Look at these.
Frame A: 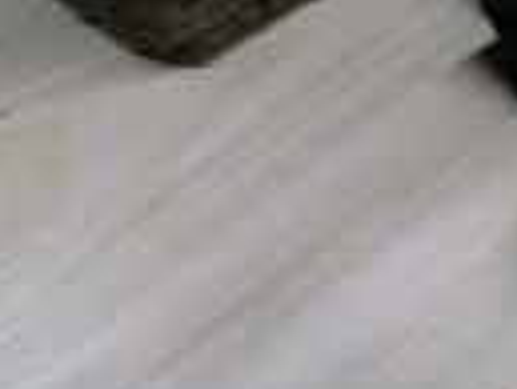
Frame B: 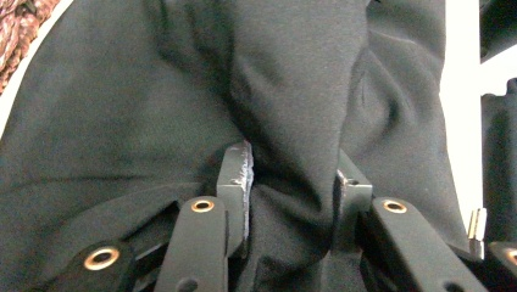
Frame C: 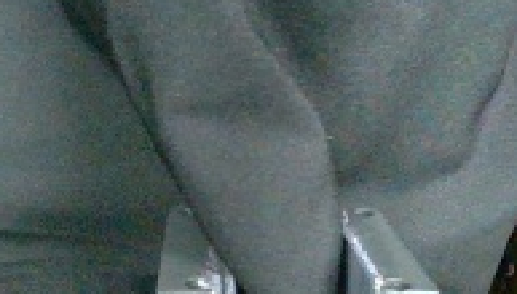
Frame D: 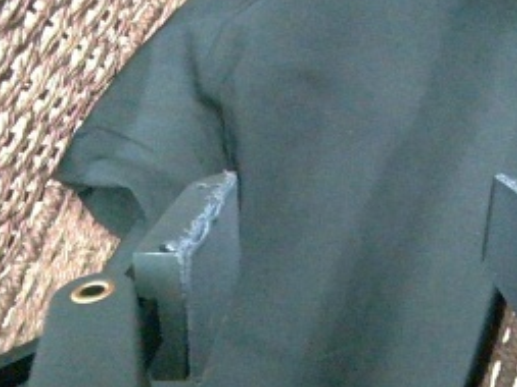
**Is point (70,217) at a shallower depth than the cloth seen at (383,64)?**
no

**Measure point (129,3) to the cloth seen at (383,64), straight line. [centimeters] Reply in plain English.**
The distance is about 15.5 cm.

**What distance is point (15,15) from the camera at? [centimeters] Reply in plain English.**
Maybe 19.7 cm.

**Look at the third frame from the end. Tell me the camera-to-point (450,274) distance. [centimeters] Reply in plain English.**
About 4.9 cm.

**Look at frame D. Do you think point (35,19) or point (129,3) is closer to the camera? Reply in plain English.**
Point (35,19) is nearer.

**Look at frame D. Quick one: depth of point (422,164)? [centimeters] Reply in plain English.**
Around 18.1 cm.

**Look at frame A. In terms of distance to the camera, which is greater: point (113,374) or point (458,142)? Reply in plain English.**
The more distant is point (458,142).

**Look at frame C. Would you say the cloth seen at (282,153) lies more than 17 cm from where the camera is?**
no

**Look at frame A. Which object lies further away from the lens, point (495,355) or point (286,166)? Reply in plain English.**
Point (286,166) lies farther out.

